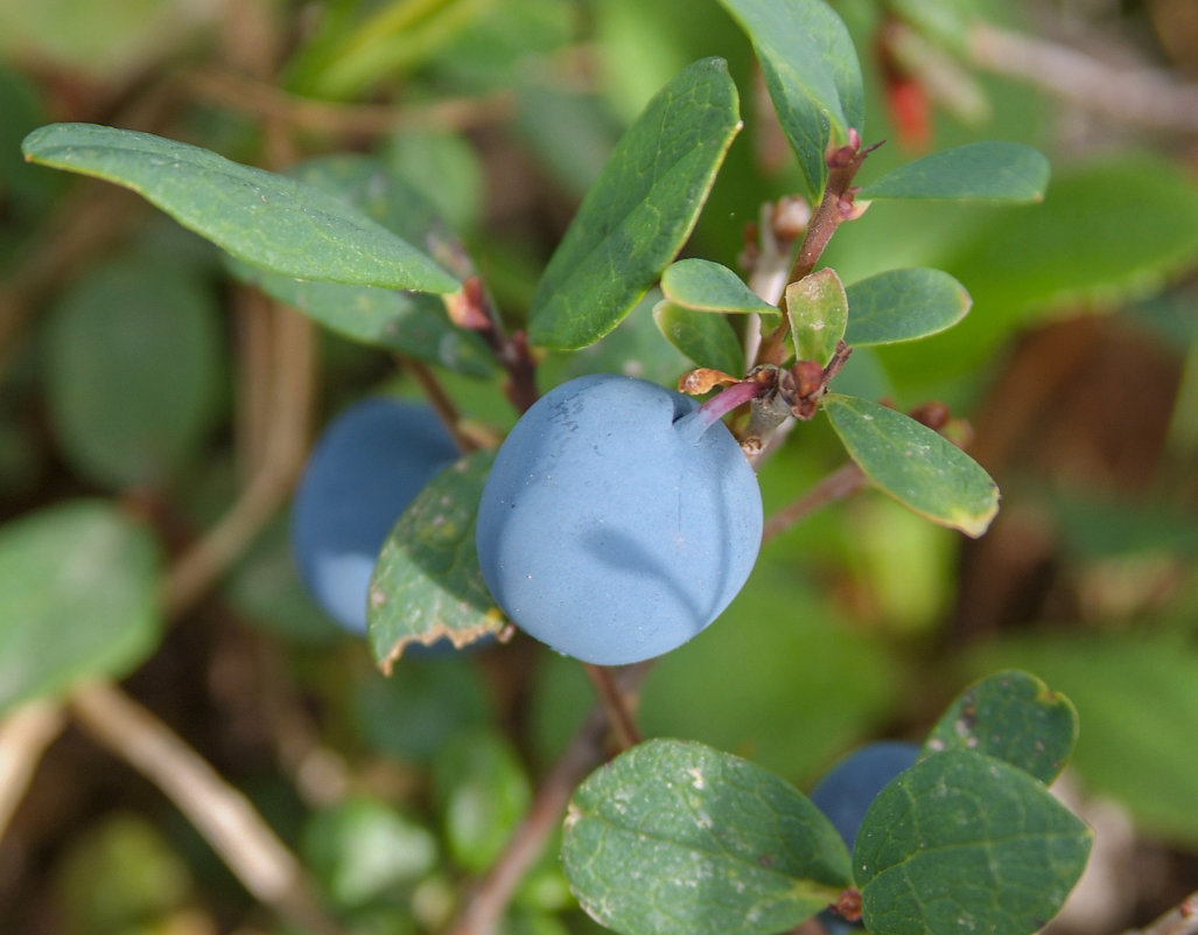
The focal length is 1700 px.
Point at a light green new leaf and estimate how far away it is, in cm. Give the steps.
Location: (242, 207)
Opposite edges: (34, 131), (454, 285)
Apparent size = sqrt((454 - 34)**2 + (285 - 131)**2) = 447 px
Actual size ~ 1.5 cm
Depth = focal length * actual size / apparent size = 1700 * 1.5 / 447 = 5.7 cm
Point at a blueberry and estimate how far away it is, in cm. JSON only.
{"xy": [618, 520], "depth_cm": 5.6}
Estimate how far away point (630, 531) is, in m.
0.056
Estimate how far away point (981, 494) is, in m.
0.055
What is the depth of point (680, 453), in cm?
5.7
